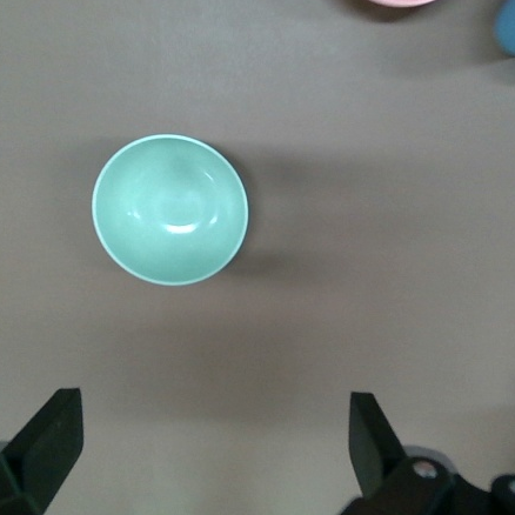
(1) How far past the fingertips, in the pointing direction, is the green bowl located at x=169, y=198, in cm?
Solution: 28.1 cm
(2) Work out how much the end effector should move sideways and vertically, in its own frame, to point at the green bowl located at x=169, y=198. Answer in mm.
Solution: 63 mm left; 64 mm up
